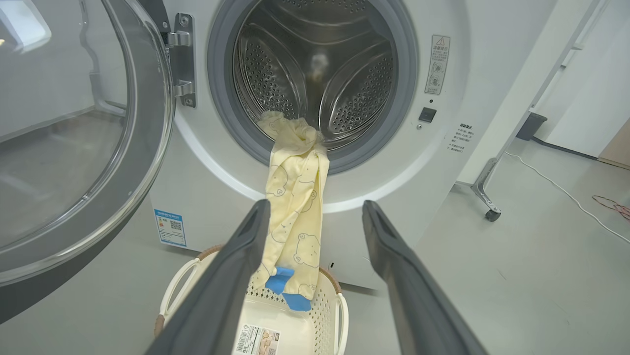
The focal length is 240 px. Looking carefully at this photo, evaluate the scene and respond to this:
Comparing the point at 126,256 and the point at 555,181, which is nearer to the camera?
the point at 126,256

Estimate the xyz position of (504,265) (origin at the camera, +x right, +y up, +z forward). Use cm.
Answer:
(69.0, -34.4, 86.2)

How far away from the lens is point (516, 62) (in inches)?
13.23

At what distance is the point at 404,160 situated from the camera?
0.449 metres

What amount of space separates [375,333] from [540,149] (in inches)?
111.13

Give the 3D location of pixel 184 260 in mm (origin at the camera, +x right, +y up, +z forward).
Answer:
(-336, -230, 613)

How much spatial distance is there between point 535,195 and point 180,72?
1857 millimetres

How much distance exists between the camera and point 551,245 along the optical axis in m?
1.018

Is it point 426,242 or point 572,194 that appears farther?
point 572,194

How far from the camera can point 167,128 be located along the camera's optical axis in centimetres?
27.6

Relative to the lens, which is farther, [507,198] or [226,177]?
[507,198]

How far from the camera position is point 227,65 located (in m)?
0.406

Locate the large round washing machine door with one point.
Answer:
(74, 148)

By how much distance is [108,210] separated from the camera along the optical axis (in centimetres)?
25.7

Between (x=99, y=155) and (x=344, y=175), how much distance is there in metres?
0.381

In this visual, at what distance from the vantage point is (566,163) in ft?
6.890

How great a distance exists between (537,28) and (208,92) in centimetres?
49.7

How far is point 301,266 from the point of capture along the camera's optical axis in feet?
1.684
